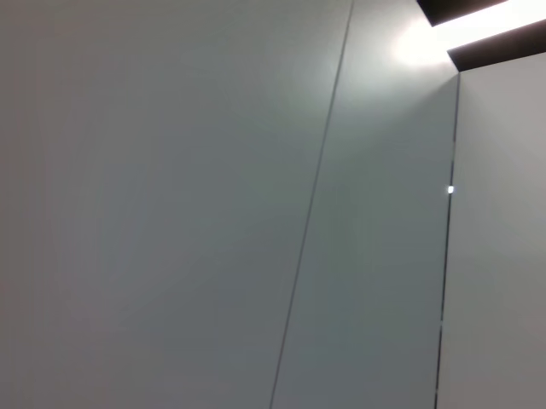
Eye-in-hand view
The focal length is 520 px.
Prompt: Where along the depth axis is the point at (34, 83), counting from the camera?
Response: about 364 mm

Prompt: Note to self: check how much farther the point at (471, 300) is from the camera than the point at (37, 262).
Response: about 529 mm

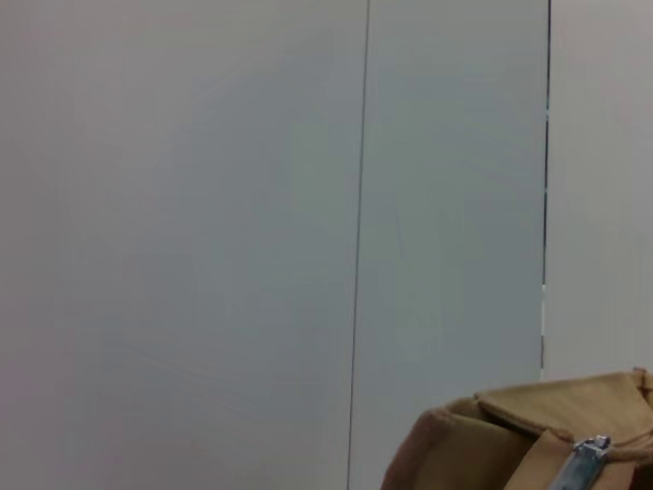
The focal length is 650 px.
Prompt: Where along the depth axis is the point at (481, 36), counting from the camera?
Response: about 752 mm

Prompt: Note to self: check how much farther the point at (290, 177) is from the camera than the point at (20, 253).
Response: about 121 mm

